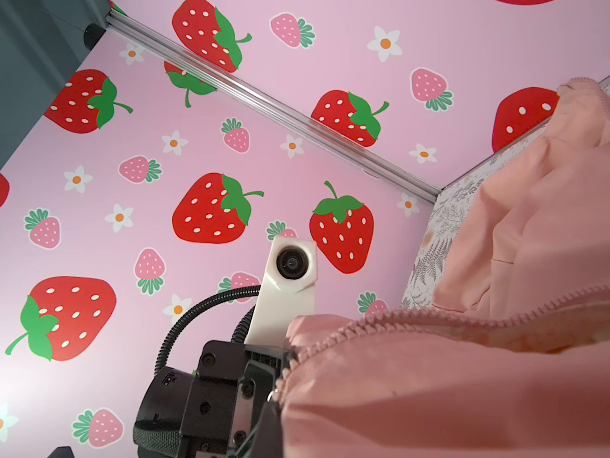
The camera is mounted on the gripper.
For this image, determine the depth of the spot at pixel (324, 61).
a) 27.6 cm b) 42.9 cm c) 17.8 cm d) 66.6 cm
d
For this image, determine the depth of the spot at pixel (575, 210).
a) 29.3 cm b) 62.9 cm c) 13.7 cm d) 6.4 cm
a
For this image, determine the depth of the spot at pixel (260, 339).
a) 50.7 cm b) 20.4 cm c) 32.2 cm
b
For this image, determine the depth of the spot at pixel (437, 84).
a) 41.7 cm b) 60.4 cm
b
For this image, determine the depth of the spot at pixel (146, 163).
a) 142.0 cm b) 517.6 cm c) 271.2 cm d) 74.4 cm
d
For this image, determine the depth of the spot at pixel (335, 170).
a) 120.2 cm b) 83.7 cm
b
